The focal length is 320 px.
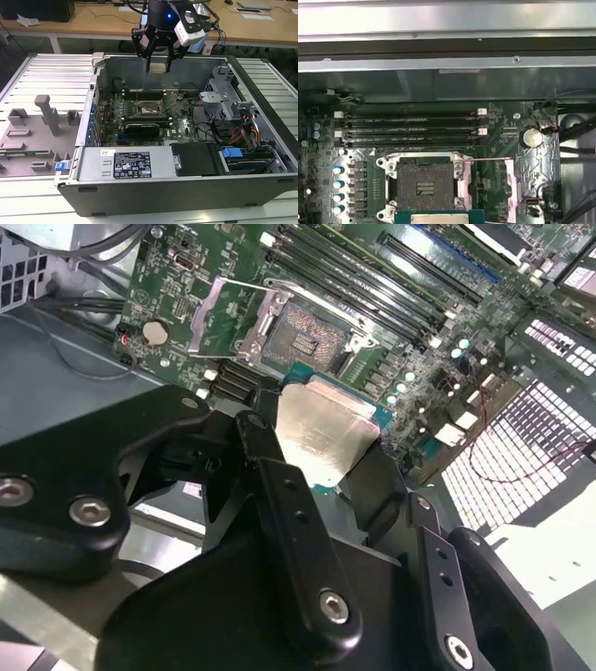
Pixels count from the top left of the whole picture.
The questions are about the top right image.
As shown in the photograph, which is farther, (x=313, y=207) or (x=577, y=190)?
(x=577, y=190)

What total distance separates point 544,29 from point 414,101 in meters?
0.17

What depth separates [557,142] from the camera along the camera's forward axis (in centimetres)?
34.4

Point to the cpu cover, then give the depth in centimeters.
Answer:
(497, 191), 33.1 centimeters

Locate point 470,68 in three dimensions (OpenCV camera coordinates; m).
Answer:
(0.014, -0.026, 0.197)

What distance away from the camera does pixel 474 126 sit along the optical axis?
336 mm

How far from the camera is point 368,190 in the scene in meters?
0.32

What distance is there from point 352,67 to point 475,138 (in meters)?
0.18

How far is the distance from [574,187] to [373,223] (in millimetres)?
222

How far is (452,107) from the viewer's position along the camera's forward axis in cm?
34.0

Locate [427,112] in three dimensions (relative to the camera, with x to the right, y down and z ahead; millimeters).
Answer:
(-21, 0, 338)

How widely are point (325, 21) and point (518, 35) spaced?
0.737 ft

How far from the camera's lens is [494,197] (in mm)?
330

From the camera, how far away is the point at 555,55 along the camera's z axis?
0.20 metres

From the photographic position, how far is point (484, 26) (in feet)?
1.24

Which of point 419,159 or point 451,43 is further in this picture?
point 419,159

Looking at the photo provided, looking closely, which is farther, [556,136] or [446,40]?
[556,136]

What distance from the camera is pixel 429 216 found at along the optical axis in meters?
0.15
